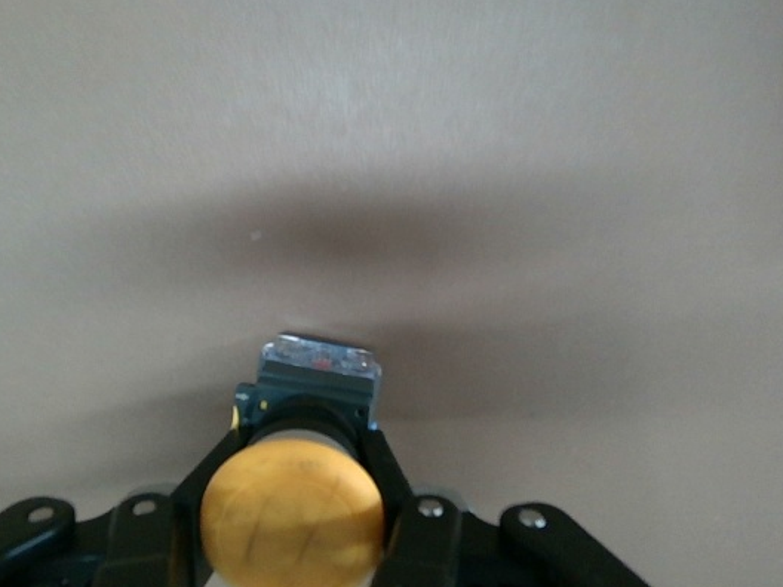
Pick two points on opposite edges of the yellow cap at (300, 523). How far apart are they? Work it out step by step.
Physical size ≈ 3.8 cm
Endpoints: (200, 523), (383, 523)
Apparent size = 383 − 200 = 183 px
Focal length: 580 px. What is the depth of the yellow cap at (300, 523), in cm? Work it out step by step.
Distance from the camera = focal length × physical size / apparent size = 580 × 3.8 / 183 = 12.0 cm
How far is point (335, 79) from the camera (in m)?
0.18
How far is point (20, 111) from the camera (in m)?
0.19
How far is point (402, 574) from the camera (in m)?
0.09
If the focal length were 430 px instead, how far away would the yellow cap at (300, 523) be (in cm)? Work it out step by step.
Distance from the camera = focal length × physical size / apparent size = 430 × 3.8 / 183 = 8.9 cm
